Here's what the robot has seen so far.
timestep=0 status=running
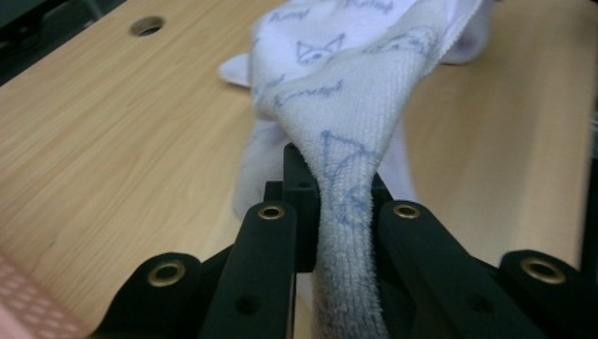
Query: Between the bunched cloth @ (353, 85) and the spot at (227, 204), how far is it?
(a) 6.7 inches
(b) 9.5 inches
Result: (a) 6.7 inches
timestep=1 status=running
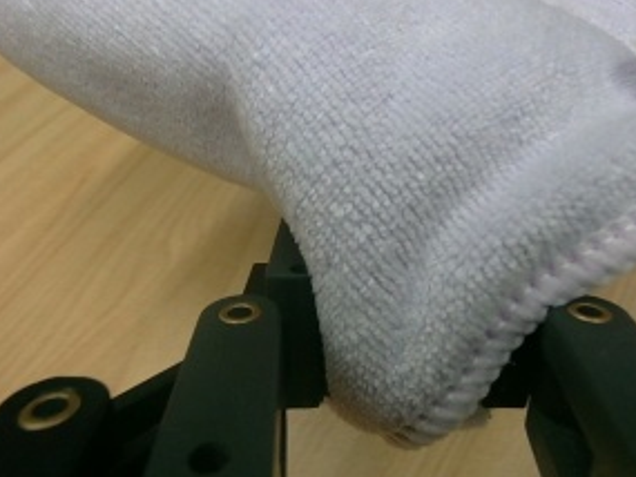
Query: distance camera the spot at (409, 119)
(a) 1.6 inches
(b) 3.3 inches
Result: (b) 3.3 inches
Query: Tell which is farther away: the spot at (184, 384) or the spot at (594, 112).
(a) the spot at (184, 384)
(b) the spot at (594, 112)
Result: (b) the spot at (594, 112)
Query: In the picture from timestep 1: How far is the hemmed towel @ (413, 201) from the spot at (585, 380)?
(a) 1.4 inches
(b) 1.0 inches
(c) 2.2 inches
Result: (a) 1.4 inches
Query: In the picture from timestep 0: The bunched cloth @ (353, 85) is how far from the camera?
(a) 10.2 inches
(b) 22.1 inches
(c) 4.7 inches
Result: (c) 4.7 inches
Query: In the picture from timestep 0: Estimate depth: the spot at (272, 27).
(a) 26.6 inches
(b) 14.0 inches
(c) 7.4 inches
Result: (c) 7.4 inches
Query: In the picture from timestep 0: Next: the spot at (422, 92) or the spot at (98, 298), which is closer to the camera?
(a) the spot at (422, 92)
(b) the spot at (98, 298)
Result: (b) the spot at (98, 298)
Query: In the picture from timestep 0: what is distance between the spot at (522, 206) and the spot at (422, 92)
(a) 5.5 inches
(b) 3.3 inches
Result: (a) 5.5 inches
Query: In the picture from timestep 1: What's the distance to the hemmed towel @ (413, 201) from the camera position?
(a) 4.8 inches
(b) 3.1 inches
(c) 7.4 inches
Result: (b) 3.1 inches
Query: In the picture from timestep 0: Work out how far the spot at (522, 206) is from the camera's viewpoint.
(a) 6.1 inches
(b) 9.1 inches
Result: (b) 9.1 inches
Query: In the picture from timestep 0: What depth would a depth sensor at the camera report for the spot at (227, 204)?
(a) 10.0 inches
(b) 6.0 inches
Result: (a) 10.0 inches
